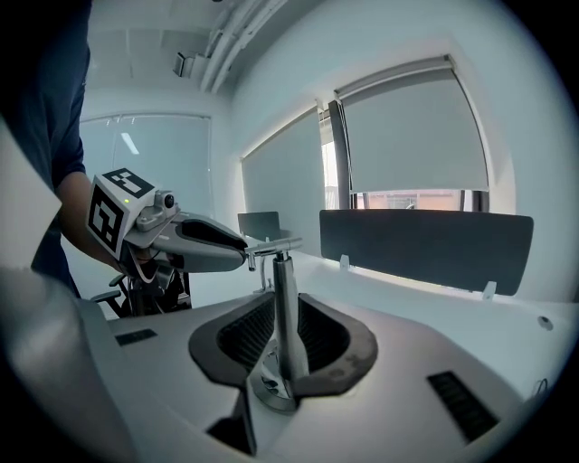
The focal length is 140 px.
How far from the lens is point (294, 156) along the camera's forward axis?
0.932m

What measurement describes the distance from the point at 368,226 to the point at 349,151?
506 millimetres

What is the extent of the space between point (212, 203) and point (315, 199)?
1.280m

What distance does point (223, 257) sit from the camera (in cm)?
14.0

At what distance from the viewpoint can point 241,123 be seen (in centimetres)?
123.1

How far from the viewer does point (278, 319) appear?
127mm

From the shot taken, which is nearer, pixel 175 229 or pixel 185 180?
pixel 175 229

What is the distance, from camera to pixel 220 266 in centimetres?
14.2

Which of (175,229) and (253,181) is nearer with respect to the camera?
(175,229)

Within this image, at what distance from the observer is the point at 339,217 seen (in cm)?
55.0

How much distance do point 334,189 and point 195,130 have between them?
173.4 centimetres

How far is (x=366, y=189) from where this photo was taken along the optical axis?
0.672 meters

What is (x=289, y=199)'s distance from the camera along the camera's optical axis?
3.410 feet

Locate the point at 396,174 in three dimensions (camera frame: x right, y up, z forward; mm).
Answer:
(523, 269, 541)

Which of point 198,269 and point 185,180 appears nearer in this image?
point 198,269

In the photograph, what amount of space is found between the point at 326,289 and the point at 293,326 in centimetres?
34.4

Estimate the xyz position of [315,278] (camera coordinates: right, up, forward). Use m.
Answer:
(0.101, -0.195, 0.512)

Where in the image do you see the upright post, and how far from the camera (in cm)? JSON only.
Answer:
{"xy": [284, 307], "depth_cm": 12.6}
